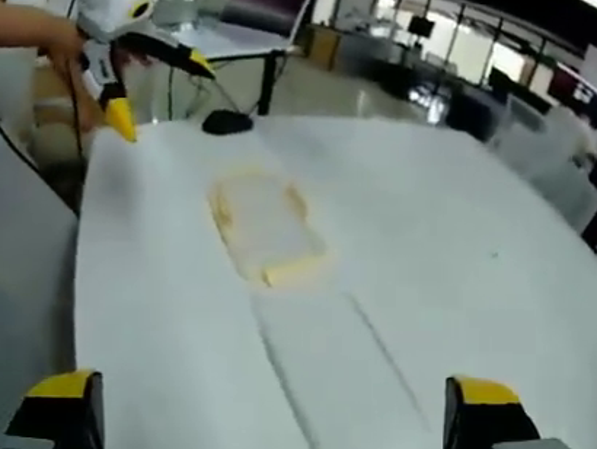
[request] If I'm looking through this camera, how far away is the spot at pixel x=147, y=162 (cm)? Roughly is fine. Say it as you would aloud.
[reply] Forty-four centimetres
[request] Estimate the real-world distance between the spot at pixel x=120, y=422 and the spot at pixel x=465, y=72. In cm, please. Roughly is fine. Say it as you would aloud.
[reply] Five hundred eighty-nine centimetres
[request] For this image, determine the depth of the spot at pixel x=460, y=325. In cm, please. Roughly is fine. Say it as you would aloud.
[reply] Thirty-two centimetres
